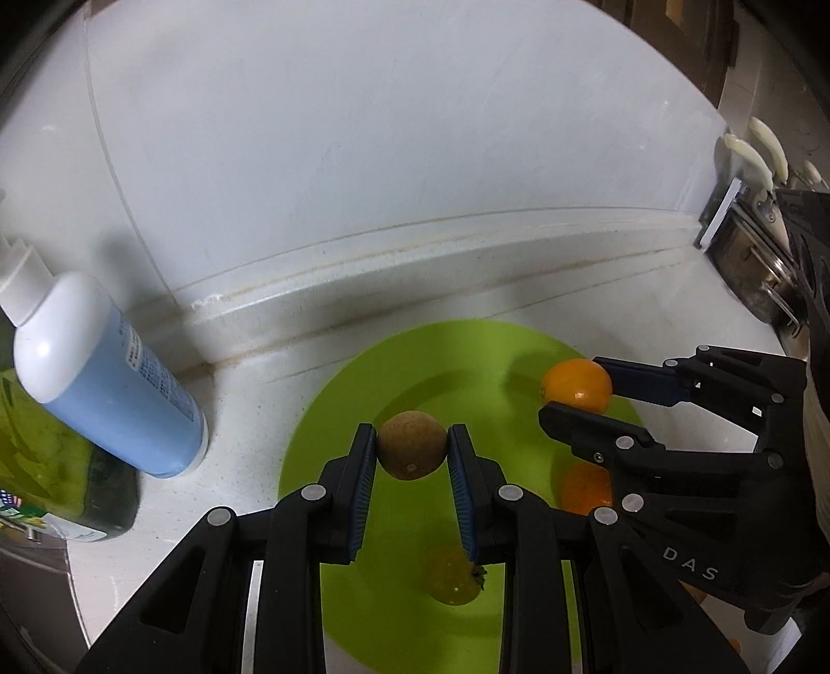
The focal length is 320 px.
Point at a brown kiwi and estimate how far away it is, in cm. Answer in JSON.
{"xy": [411, 450], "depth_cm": 10.4}
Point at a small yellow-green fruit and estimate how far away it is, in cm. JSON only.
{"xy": [453, 580], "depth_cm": 11.0}
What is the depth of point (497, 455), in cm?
17.0
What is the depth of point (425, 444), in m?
0.10
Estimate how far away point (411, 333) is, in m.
0.20
